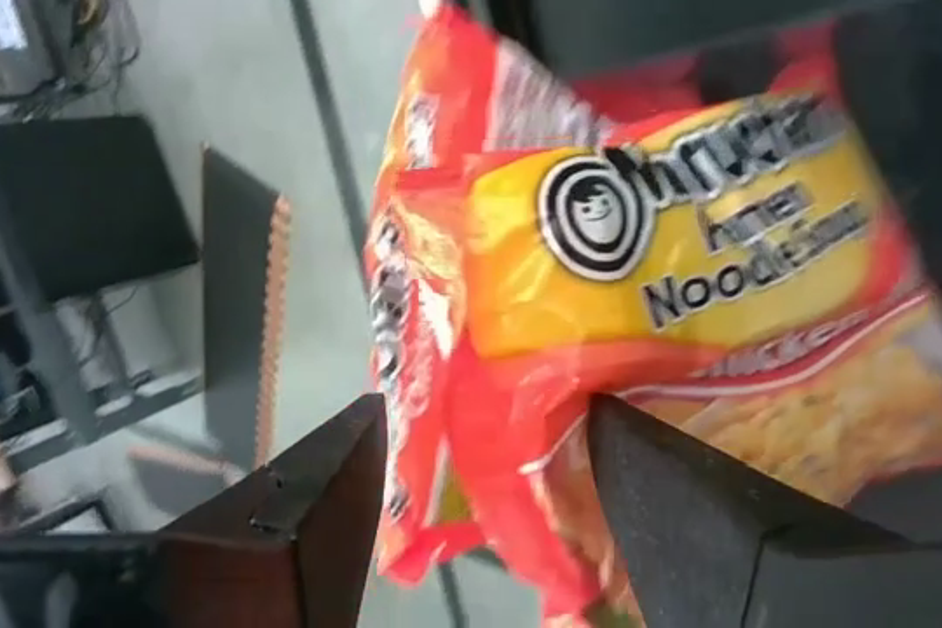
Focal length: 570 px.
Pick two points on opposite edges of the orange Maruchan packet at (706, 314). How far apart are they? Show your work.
True size ≈ 10.8 cm
Edges: (448, 439), (899, 221)
Apparent size = √((899 − 448)² + (439 − 221)²) = 501 px
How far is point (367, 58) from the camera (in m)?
1.39
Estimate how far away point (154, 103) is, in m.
2.10
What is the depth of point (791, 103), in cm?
11.6
